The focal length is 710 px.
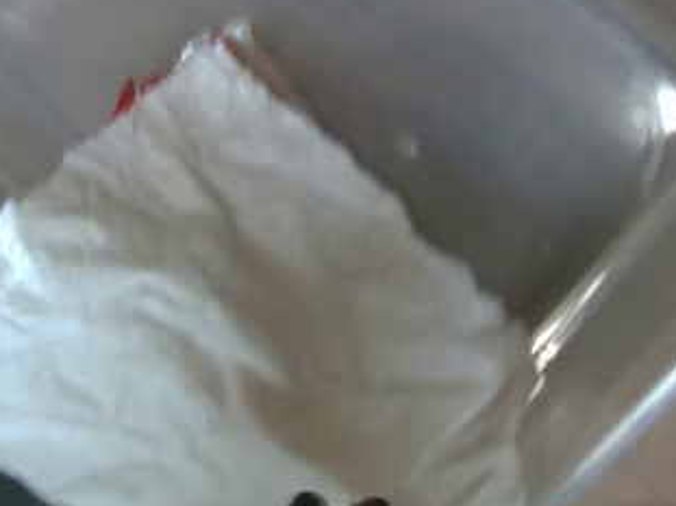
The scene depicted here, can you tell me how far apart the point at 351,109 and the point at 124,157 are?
0.101 meters

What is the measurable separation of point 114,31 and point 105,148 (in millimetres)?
105

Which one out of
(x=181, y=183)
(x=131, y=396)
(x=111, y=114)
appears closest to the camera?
(x=131, y=396)

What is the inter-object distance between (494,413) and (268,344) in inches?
2.59

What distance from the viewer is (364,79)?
0.280 metres

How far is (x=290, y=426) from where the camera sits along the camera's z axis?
0.590 feet

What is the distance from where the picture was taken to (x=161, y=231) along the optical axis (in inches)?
7.71

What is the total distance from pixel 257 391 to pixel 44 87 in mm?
188

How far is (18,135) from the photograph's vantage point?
0.300m

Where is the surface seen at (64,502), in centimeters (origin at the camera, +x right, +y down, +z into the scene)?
(-7.3, 6.6, 18.5)

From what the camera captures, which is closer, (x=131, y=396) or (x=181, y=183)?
(x=131, y=396)

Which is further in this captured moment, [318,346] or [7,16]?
[7,16]

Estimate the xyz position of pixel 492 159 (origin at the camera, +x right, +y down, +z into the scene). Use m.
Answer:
(0.059, -0.036, 0.273)

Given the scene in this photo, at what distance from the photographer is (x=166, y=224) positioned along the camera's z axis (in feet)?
0.654

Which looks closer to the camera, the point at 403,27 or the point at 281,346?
the point at 281,346

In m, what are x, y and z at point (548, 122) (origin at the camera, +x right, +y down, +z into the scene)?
(0.080, -0.050, 0.270)

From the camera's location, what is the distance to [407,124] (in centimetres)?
27.7

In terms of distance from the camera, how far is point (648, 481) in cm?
26.6

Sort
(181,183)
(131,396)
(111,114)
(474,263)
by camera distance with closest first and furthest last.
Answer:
(131,396), (181,183), (474,263), (111,114)

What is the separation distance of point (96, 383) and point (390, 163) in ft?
0.473

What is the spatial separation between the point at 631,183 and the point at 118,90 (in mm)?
207

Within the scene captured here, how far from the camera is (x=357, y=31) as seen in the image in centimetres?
28.1

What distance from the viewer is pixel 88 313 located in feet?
0.588
